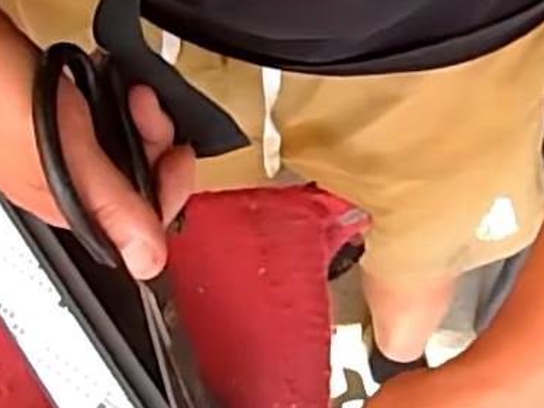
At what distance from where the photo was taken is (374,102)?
1.958ft

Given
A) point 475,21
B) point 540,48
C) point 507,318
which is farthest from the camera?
point 540,48

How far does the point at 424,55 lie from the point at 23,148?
27.9 cm

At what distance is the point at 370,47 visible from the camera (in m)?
0.52

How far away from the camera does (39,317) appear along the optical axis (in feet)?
1.54

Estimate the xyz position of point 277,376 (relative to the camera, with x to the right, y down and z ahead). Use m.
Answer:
(0.003, 0.102, 0.521)

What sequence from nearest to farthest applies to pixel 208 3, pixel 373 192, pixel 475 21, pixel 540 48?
pixel 208 3 → pixel 475 21 → pixel 540 48 → pixel 373 192

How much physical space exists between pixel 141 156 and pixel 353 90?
7.93 inches

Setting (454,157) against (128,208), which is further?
(454,157)

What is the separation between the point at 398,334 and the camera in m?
1.15

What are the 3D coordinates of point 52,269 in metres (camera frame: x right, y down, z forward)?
(-0.117, 0.035, 0.476)

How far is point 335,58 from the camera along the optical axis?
1.739ft

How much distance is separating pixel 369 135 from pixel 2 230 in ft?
0.88

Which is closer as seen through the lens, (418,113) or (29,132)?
(29,132)

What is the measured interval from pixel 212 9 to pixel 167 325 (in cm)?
15.7

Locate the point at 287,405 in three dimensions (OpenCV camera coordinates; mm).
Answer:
(9, 118, 515)

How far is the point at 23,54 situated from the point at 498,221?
0.63m

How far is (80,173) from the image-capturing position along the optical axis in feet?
1.20

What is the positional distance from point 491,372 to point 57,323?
0.742 ft

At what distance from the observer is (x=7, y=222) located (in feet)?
1.61

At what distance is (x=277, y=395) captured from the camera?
517 millimetres

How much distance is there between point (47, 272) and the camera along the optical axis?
47.7 centimetres

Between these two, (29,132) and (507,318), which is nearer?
(29,132)
